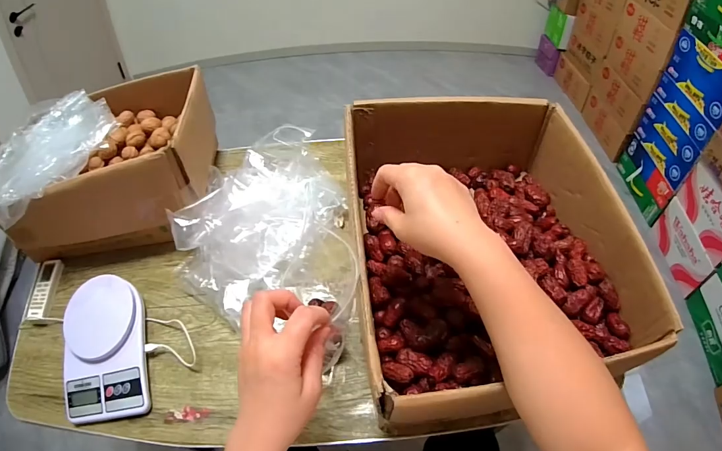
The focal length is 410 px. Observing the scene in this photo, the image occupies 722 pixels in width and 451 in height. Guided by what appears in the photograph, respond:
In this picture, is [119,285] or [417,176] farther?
[119,285]

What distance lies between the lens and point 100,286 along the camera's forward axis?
52.1 centimetres

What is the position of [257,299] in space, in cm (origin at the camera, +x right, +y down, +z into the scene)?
(-8.6, 5.9, 32.3)

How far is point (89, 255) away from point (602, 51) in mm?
2339

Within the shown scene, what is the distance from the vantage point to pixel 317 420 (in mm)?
456

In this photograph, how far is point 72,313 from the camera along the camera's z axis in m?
0.487

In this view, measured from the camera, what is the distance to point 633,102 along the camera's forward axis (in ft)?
5.161

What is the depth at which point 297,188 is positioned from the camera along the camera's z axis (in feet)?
2.060

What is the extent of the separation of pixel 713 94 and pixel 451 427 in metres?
1.588

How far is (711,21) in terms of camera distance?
990 mm

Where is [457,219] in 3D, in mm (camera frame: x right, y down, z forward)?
(79, -5, 326)

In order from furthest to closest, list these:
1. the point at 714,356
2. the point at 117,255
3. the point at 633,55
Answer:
the point at 633,55
the point at 714,356
the point at 117,255

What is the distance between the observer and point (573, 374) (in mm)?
260

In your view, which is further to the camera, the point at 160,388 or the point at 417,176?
the point at 160,388

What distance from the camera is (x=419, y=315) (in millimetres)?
460

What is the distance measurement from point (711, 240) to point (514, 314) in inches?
57.77

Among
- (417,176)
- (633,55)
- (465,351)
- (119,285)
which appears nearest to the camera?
(417,176)

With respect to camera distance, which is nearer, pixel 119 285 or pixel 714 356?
pixel 119 285

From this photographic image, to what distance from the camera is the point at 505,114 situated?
60.7 centimetres

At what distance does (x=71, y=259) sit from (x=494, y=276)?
704mm

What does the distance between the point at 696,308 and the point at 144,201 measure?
1818mm

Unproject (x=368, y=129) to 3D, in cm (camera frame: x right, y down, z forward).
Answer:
(1.0, -14.5, 60.0)

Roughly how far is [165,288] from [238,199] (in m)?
0.182
